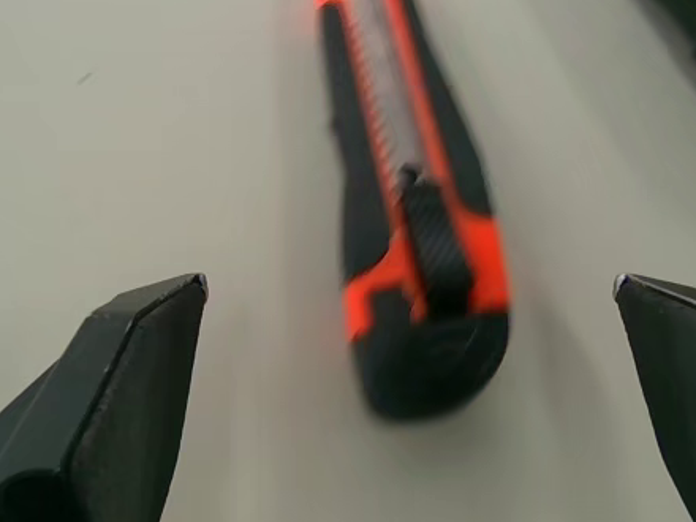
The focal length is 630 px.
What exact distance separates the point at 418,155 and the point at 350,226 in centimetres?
2.6

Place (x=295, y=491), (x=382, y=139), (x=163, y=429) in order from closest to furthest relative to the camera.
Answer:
1. (x=163, y=429)
2. (x=295, y=491)
3. (x=382, y=139)

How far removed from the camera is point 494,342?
0.13 meters

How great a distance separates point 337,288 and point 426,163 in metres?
0.04

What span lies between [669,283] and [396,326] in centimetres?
5.5

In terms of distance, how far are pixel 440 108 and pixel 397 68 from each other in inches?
0.74

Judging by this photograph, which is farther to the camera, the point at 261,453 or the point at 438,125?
the point at 438,125

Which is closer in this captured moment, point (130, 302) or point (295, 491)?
point (130, 302)

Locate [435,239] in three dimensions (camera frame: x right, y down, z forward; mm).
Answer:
(19, -5, 139)

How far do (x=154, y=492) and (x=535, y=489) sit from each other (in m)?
0.08

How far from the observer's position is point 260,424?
0.13 meters

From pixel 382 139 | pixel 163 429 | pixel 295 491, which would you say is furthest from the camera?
pixel 382 139

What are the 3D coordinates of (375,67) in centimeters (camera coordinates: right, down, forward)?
(0.7, -5.3, 17.0)

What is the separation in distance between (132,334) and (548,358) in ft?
0.33

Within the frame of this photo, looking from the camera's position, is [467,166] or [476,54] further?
[476,54]

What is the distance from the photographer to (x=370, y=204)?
147 mm

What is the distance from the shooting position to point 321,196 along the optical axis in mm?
162

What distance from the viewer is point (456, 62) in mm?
183

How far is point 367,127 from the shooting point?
159mm

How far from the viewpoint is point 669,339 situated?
8.6cm

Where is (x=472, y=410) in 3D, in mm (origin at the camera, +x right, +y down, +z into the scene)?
(28, 33, 138)

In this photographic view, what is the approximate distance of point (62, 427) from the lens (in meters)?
0.06

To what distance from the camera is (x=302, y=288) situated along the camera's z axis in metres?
0.15
